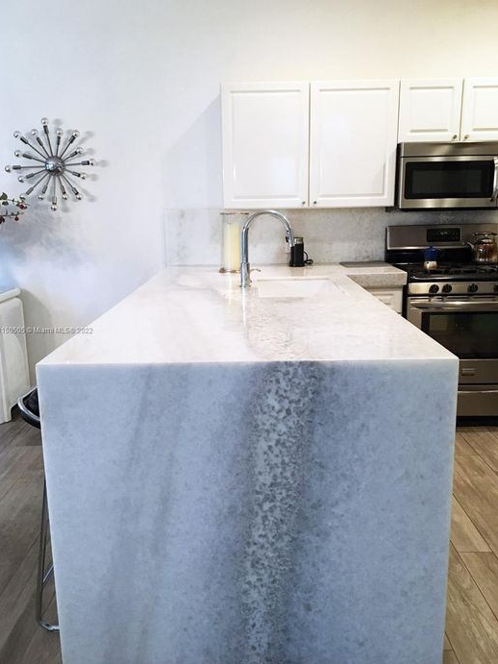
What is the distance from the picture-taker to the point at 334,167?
11.8 feet

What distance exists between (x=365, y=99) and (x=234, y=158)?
86 centimetres

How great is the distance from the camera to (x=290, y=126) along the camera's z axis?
3.53 meters

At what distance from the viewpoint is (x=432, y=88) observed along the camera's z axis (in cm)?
351

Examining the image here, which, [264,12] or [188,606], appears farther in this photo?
[264,12]

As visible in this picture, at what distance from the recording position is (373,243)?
4058 millimetres

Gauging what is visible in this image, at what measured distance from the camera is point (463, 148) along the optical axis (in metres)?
3.56

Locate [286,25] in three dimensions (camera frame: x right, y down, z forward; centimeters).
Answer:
(24, -196, 373)

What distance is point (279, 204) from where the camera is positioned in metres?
3.66

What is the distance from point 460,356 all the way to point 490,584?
170cm

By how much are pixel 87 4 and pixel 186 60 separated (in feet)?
2.27

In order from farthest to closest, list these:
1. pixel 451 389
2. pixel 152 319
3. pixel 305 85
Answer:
pixel 305 85, pixel 152 319, pixel 451 389

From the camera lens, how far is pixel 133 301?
249 cm

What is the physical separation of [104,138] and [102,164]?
0.17 metres

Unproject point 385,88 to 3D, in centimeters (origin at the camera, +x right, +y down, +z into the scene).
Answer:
(81, -145, 350)

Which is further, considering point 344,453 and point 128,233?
point 128,233

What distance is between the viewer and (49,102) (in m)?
3.80

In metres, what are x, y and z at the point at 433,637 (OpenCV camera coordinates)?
(0.52, 0.87, 1.66)

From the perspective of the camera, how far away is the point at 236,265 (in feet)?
11.8

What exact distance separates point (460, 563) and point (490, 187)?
2369 millimetres

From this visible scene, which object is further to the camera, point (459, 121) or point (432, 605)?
point (459, 121)

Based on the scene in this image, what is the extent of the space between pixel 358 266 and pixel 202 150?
4.22 feet

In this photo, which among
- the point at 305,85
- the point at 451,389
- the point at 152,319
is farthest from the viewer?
the point at 305,85
